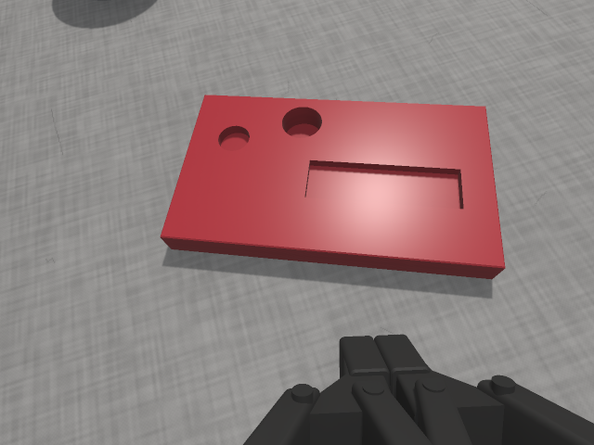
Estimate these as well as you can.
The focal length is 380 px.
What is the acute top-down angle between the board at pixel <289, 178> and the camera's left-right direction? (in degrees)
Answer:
Approx. 7°.
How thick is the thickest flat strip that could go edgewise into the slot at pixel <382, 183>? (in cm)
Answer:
Approx. 1.9 centimetres.
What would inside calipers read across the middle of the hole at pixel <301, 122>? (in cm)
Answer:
Approx. 1.9 centimetres.
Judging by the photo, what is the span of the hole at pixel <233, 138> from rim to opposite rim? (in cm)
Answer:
Approx. 1.5 centimetres.
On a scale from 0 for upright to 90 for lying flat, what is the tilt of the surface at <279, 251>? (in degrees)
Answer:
Approx. 2°.
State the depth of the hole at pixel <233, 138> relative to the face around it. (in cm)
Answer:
Approx. 0.5 centimetres.
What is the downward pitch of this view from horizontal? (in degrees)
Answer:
Approx. 63°.
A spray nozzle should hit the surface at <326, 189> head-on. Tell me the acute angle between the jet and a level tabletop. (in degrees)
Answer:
Approx. 90°.
